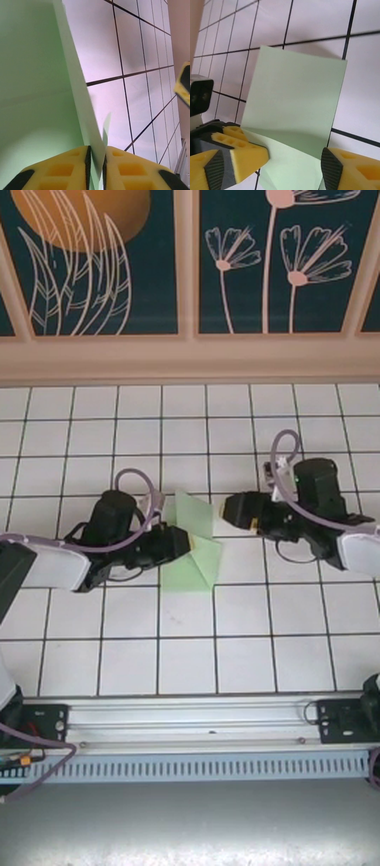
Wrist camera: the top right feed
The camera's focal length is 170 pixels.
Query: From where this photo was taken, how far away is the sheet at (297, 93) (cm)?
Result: 18.9
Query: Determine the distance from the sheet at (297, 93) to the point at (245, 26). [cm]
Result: 23.9
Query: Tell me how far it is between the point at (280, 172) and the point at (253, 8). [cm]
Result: 31.0
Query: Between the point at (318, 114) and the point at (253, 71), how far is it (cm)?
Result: 16.3
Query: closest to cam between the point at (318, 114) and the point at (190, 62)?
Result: point at (318, 114)
